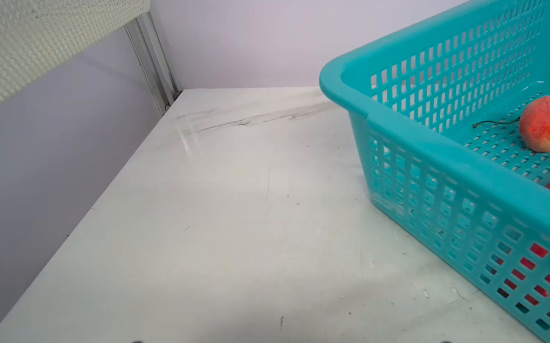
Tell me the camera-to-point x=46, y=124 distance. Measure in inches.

11.4 inches

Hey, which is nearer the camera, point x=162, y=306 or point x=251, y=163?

point x=162, y=306

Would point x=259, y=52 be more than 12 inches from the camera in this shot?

yes

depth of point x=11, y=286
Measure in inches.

9.7 inches

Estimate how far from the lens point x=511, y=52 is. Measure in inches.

10.8 inches

